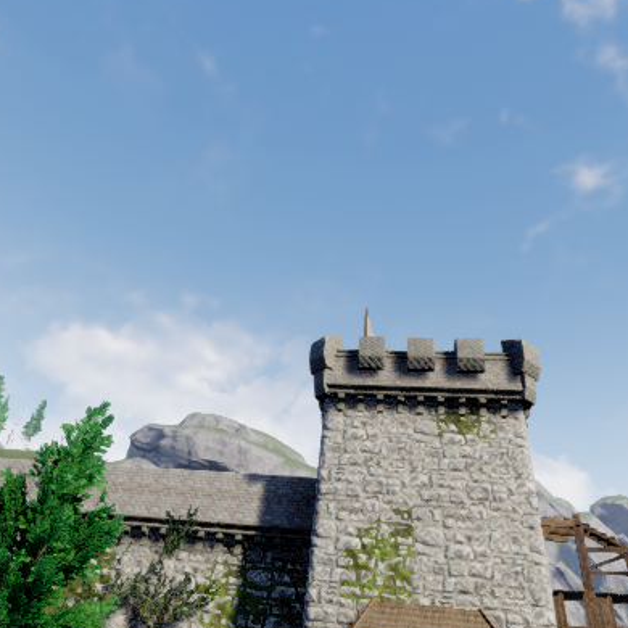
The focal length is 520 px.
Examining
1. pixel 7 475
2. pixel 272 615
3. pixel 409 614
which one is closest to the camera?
pixel 7 475

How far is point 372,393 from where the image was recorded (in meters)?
26.5

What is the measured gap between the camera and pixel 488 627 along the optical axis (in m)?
20.3

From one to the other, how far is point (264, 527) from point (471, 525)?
32.8 feet

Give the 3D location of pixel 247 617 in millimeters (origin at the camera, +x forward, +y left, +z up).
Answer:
(24554, 3046, -14032)

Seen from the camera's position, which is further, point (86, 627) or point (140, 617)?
point (140, 617)

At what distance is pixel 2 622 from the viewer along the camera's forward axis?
6471mm

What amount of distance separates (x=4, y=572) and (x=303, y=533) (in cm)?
2077

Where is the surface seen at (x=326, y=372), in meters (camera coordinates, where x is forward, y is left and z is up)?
(27.40, -0.68, -3.13)

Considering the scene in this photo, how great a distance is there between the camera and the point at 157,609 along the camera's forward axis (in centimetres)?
2492

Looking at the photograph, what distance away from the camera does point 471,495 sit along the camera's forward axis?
23.5 meters

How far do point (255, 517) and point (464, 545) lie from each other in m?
10.3

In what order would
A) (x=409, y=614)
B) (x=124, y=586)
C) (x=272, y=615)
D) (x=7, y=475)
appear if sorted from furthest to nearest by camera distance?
(x=124, y=586)
(x=272, y=615)
(x=409, y=614)
(x=7, y=475)

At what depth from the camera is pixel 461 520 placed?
75.1ft

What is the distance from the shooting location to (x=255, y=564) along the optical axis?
2581 centimetres

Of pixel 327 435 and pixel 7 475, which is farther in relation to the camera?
pixel 327 435

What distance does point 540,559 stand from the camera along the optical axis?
2168cm

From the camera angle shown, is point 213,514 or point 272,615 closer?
point 272,615

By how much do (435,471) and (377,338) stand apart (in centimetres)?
720

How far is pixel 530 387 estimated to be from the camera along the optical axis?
2559cm

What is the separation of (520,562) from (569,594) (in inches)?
217

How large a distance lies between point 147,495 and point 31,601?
2224 centimetres

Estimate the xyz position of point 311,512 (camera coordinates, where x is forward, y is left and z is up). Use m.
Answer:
(26.37, 0.08, -9.99)
